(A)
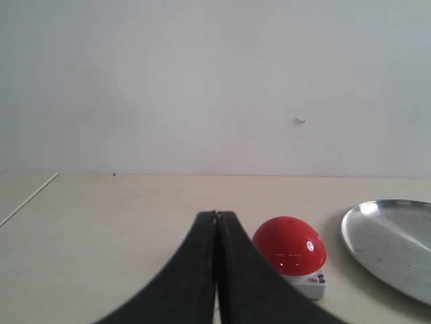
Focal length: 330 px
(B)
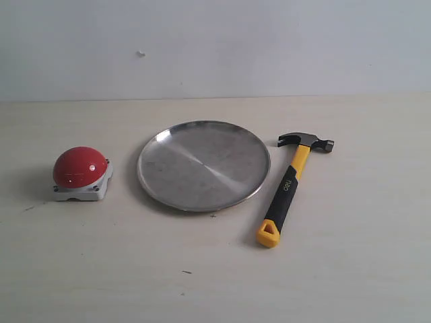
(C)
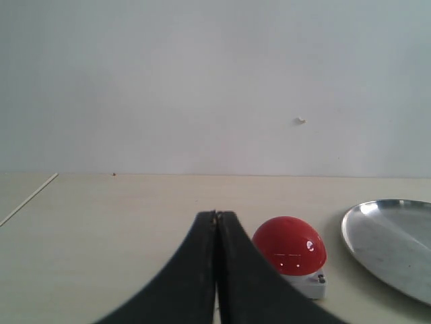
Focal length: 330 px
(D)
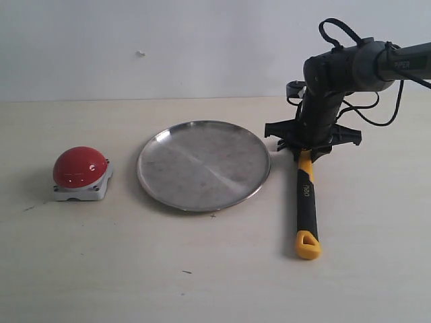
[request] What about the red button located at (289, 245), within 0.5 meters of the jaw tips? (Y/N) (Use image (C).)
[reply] Y
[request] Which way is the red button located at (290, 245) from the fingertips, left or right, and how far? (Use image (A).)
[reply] 0.089 meters right
